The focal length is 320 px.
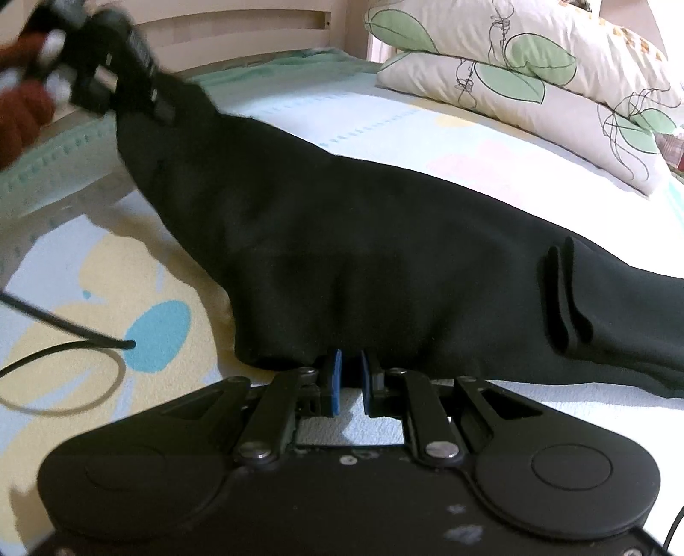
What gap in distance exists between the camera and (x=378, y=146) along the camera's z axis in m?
0.328

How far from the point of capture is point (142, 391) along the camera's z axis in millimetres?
129

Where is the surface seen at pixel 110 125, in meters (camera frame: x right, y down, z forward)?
(-0.433, -0.287, 0.391)

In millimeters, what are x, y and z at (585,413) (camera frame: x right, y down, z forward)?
(125, 69, 124)

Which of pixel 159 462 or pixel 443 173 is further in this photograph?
pixel 443 173

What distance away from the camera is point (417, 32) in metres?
0.444

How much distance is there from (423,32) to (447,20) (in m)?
0.055

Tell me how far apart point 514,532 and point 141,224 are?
28.4cm

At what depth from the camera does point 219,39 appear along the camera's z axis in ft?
1.844

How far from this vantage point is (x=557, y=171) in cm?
34.5

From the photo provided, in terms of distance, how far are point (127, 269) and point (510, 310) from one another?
0.249m

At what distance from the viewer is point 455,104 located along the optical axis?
511 millimetres

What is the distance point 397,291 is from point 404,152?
0.219 meters

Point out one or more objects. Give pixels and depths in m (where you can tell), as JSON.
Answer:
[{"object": "wooden headboard", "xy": [240, 34], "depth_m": 0.596}, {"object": "bed sheet", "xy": [470, 137], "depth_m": 0.388}, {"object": "black cable", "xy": [65, 346]}]

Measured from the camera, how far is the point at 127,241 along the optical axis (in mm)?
201

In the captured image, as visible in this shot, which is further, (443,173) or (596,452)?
(443,173)

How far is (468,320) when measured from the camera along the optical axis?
0.511ft

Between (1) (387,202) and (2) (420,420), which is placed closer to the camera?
(2) (420,420)
